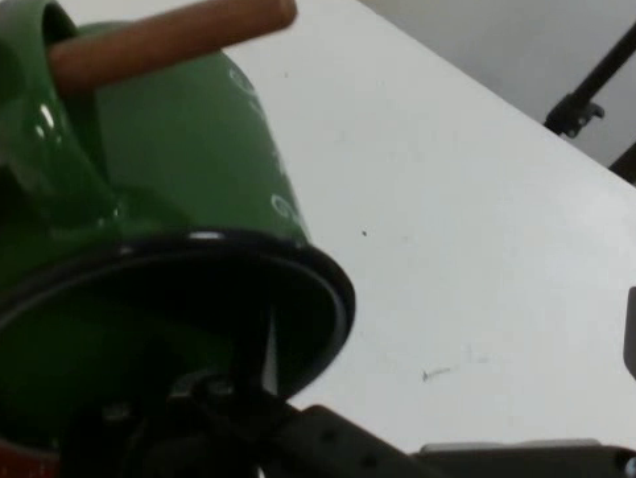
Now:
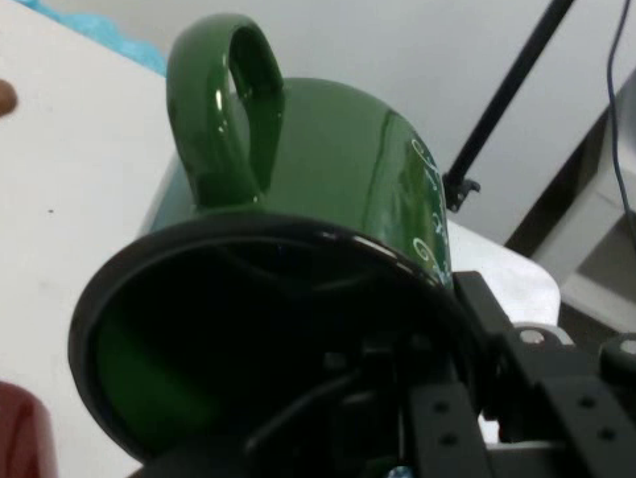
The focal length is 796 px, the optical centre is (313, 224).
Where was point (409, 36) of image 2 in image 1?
out of view
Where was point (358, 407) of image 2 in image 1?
moved
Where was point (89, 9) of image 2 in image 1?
out of view
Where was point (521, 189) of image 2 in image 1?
[633, 118]
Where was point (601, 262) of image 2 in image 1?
out of view
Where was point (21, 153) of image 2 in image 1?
hidden
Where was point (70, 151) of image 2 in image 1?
hidden
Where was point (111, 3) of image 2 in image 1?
out of view
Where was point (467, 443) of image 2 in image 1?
on the gripper
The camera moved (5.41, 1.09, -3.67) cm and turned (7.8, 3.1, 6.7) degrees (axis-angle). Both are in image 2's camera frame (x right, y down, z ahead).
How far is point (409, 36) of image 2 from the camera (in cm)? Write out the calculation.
Match in image 1: out of view, so can't triangulate
Depth by eye ≈ 100.5 cm
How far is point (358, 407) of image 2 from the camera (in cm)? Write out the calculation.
Match in image 1: it moved, so can't triangulate
Depth by eye ≈ 14.3 cm
